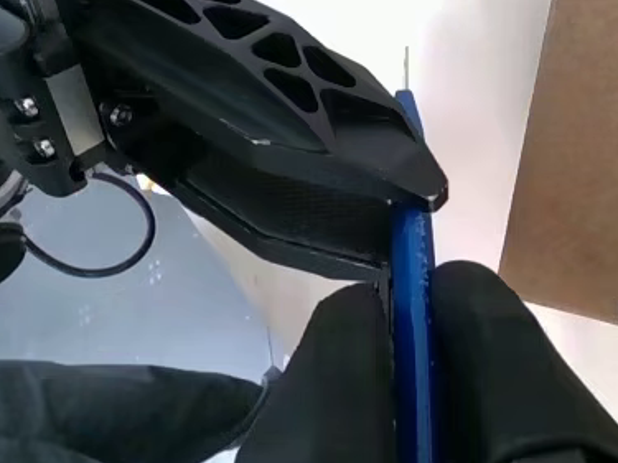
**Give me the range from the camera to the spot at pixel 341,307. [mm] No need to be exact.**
79 mm.

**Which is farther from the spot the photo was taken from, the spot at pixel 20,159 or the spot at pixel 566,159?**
The spot at pixel 20,159.

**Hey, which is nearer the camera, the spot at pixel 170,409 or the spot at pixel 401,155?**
The spot at pixel 401,155.

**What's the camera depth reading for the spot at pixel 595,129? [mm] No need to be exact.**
113 mm.

